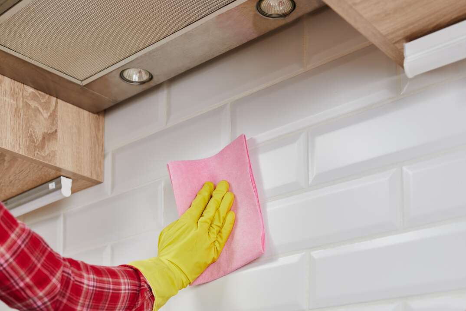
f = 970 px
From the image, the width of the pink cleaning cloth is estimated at 0.13 m.
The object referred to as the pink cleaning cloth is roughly 0.19 m long.
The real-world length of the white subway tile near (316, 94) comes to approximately 0.28 m.
